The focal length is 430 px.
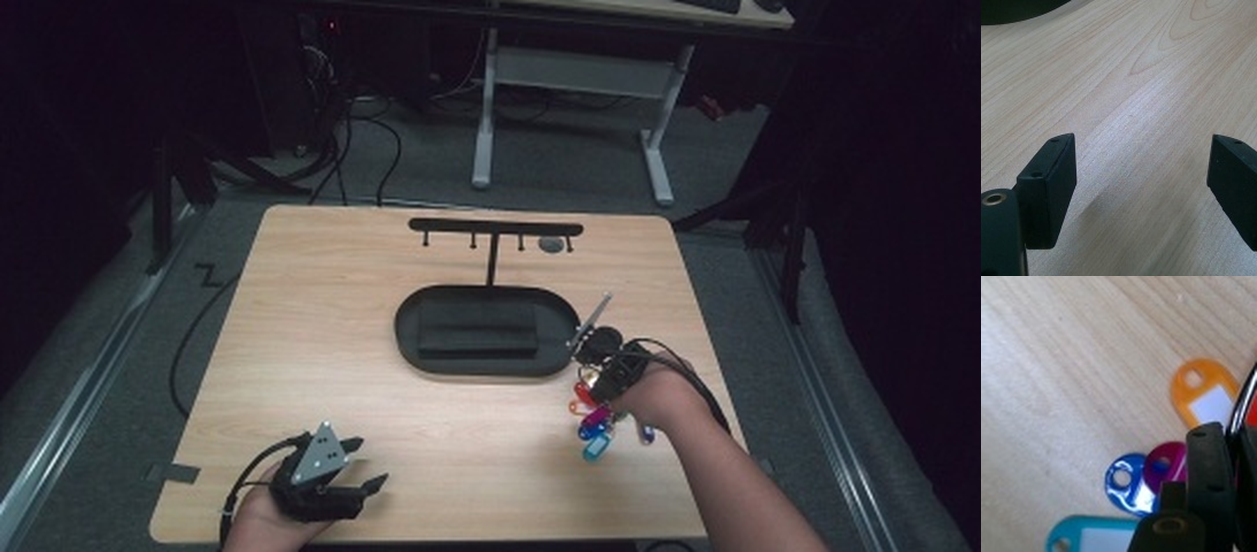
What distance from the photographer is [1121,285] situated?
0.492 feet

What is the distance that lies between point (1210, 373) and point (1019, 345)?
2.62 inches

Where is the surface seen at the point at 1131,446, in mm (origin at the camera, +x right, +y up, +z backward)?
(5, -12, -156)

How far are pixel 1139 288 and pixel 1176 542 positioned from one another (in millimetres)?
103

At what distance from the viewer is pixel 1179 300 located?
0.15 meters

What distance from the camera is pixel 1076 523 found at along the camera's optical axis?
16.2cm

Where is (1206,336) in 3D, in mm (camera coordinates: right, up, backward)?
(30, 27, -148)

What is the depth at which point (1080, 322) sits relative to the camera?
15.4 centimetres

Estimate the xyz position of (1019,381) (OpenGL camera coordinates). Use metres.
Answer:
(-0.034, 0.011, -0.159)

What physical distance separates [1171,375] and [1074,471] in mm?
50

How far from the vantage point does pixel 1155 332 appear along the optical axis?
0.15 meters

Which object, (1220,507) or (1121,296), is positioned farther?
(1121,296)

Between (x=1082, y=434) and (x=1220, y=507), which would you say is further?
(x=1082, y=434)

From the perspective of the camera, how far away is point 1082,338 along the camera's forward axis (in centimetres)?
15.4

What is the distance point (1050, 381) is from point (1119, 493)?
0.05 meters

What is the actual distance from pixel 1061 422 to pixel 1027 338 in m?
0.03

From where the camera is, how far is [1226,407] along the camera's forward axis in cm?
14.4

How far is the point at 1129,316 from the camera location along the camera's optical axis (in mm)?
151

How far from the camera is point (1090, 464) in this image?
0.16 m

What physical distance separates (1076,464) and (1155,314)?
60mm

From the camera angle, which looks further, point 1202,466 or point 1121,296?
point 1121,296
